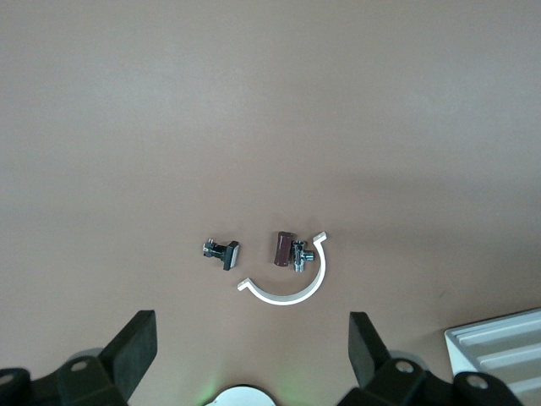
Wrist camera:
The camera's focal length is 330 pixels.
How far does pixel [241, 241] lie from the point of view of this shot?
About 63.3cm.
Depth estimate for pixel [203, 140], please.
59.2cm.
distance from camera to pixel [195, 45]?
55.6cm.
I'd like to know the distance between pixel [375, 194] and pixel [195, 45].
Looks like 41.2cm.
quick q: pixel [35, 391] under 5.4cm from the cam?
No.
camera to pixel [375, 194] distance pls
Close to 60.5cm.
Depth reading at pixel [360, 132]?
Looks like 58.1cm.
